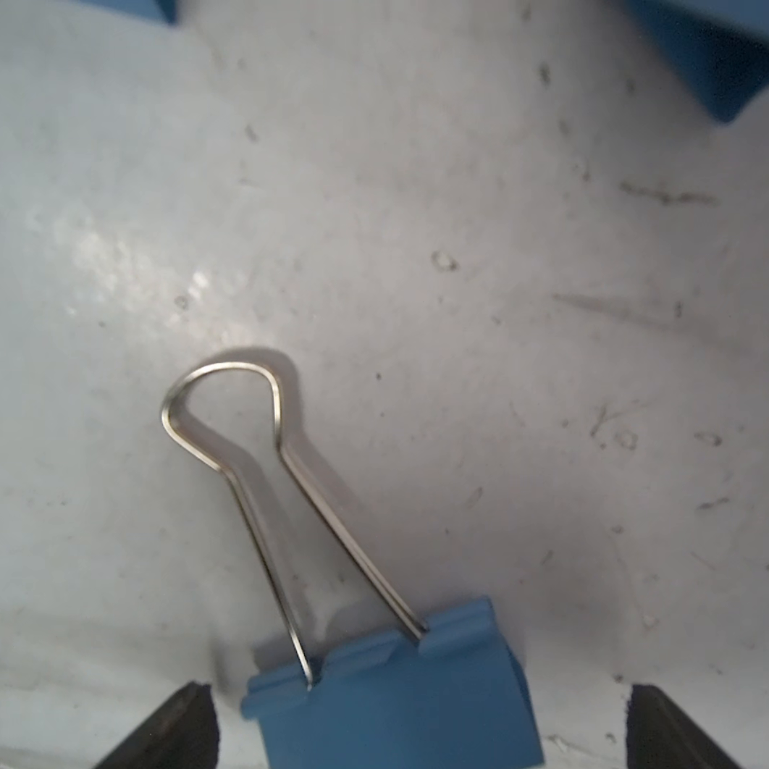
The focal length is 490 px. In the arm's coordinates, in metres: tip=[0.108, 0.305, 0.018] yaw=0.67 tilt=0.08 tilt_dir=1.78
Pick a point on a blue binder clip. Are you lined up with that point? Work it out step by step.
Blue binder clip: at (407, 722)
Where the gripper would land: (426, 713)
Error right in the picture: about -0.004 m
Error up in the picture: about 0.006 m
Picture right, in the arm's axes = (cos(yaw), sin(yaw)) = (cos(0.67), sin(0.67)) = (0.784, 0.621)
Picture up, in the arm's axes = (-sin(yaw), cos(yaw)) = (-0.621, 0.784)
Move = error right * picture right + error up * picture up = -0.004 * (0.784, 0.621) + 0.006 * (-0.621, 0.784) = (-0.007, 0.002) m
Target = tip + move = (0.108, 0.305) + (-0.007, 0.002) = (0.101, 0.307) m
Distance to move = sqrt((-0.007)^2 + 0.002^2) = 0.007 m
Lined up (within 0.02 m)? 0.007 < 0.02, so yes
